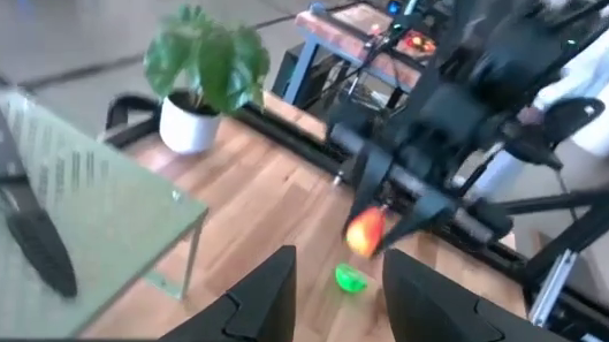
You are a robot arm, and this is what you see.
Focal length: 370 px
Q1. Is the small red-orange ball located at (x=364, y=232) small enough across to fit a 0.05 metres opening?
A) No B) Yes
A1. B)

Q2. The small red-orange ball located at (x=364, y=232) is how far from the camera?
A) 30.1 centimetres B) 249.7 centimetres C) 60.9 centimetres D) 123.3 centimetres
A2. A)

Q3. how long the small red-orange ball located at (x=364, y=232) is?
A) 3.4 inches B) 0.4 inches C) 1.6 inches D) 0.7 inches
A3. C)

